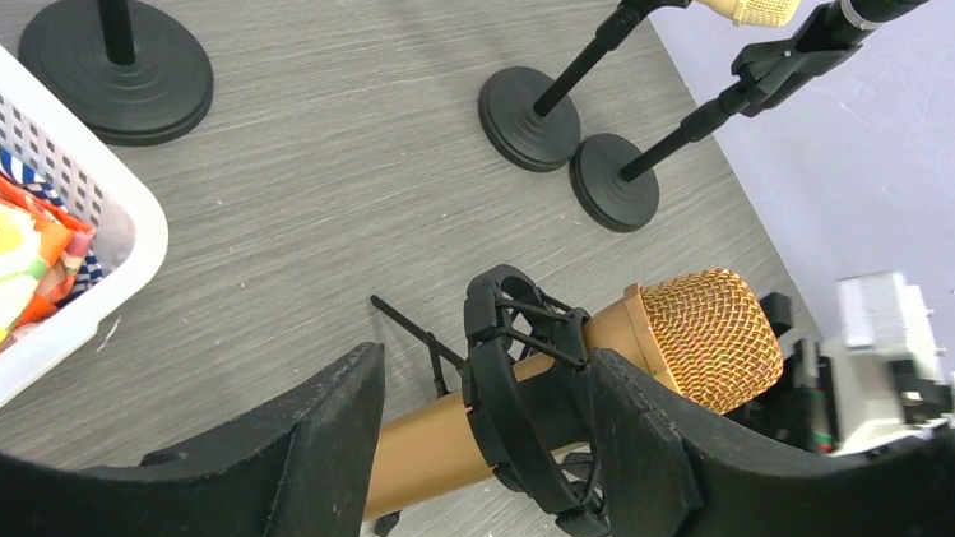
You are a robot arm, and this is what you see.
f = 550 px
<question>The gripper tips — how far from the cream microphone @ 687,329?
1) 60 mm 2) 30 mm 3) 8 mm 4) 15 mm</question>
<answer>1</answer>
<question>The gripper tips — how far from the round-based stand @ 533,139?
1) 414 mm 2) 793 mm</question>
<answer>1</answer>
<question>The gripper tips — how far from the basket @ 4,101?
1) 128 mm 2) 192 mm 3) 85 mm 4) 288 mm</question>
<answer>4</answer>
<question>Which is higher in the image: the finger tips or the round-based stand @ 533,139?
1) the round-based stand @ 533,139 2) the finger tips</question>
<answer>1</answer>
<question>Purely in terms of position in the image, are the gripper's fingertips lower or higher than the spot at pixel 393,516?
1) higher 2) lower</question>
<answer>1</answer>
